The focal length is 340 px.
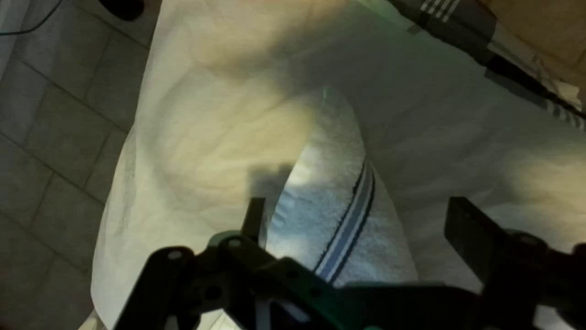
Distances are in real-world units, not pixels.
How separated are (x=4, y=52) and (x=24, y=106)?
21.4cm

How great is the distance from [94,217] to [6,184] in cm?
44.5

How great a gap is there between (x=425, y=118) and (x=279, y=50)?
10.5 centimetres

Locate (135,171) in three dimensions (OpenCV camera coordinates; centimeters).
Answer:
(-12.1, 0.4, 25.6)

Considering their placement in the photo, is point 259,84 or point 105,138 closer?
point 259,84

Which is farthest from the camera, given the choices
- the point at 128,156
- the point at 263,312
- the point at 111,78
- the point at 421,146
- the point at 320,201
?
the point at 111,78

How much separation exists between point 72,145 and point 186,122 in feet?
4.47

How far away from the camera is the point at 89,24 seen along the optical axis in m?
1.26

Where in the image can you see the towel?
[311,215]

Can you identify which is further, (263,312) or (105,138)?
(105,138)

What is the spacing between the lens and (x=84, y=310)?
143.1cm

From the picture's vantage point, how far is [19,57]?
1.34m

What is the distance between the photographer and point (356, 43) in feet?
0.72

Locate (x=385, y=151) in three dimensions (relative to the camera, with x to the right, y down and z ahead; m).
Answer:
(0.059, -0.010, 0.218)

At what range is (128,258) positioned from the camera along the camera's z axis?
10.90 inches

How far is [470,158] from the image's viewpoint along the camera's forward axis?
211 mm

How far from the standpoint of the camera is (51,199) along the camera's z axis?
4.532ft

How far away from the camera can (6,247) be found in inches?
57.38
